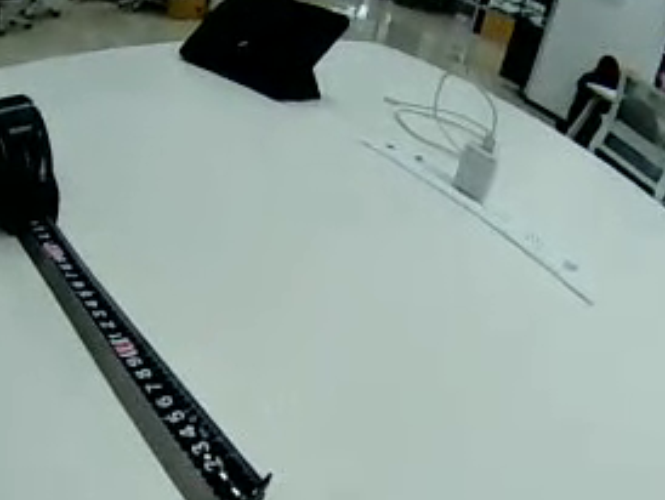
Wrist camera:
Which one's further back, the spot at pixel (404, 224) or the spot at pixel (445, 336)? -> the spot at pixel (404, 224)
Which one's further back, the spot at pixel (457, 1) or the spot at pixel (377, 280)? -> the spot at pixel (457, 1)
Which one's further back, the spot at pixel (515, 292) or the spot at pixel (270, 110)? -> the spot at pixel (270, 110)
From the camera, how far is the spot at pixel (627, 309)? -> roughly 46.2 centimeters
what's the real distance the spot at pixel (445, 336) to the spot at pixel (627, 309) -> roughly 26.2 centimeters
